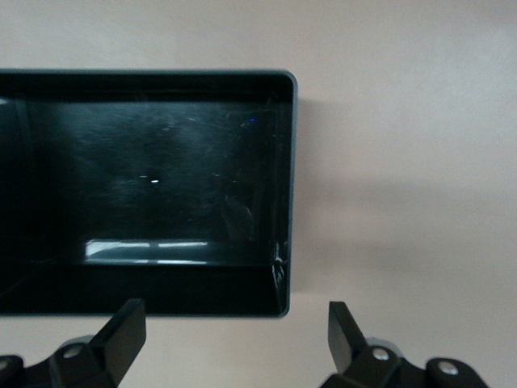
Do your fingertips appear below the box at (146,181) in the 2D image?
yes
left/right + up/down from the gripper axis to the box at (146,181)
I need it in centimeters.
left by 12.7 cm / up by 5.1 cm
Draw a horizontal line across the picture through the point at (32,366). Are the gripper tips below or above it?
above
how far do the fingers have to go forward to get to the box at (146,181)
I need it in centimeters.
22.8 cm
